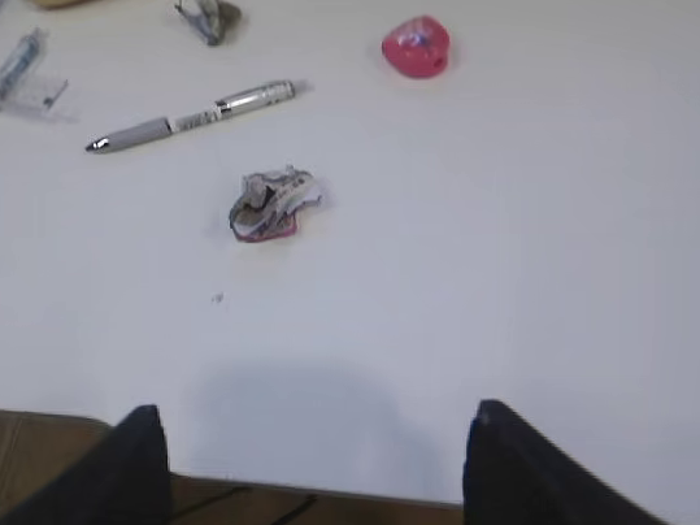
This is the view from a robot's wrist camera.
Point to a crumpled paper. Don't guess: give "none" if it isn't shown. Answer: (270, 205)
